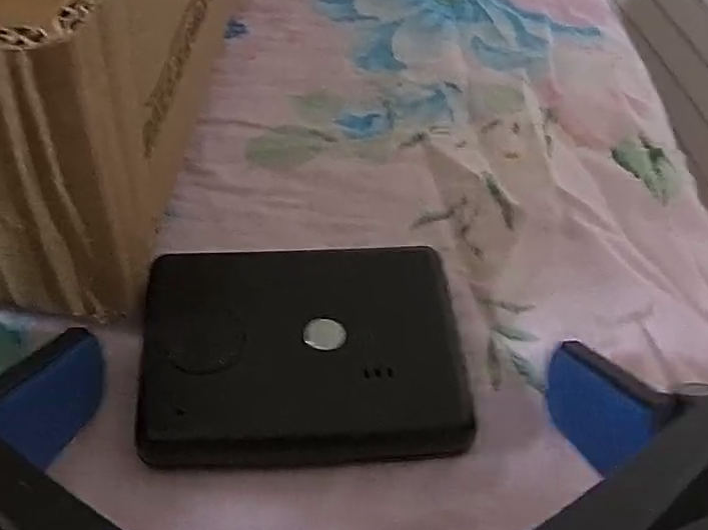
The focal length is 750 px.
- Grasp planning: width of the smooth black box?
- around 6.5 cm
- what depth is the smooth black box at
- around 14.6 cm
